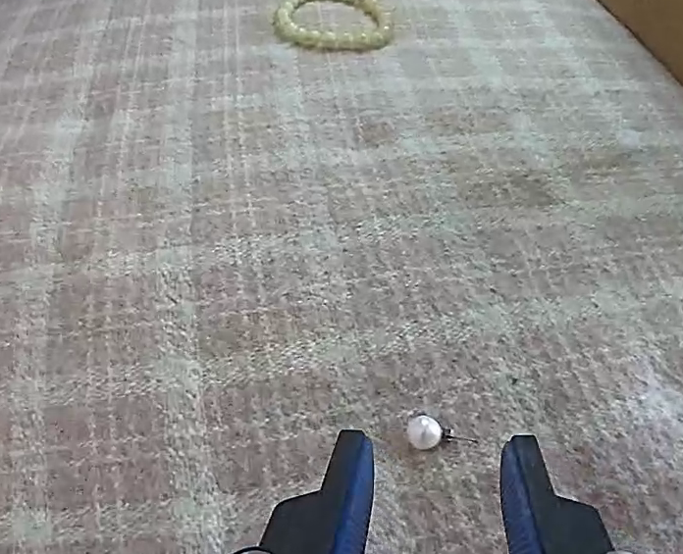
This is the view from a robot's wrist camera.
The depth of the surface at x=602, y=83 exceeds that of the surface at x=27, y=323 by 9.5 cm.
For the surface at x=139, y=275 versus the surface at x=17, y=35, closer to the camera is the surface at x=139, y=275.
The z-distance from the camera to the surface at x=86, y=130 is 22.4 cm.
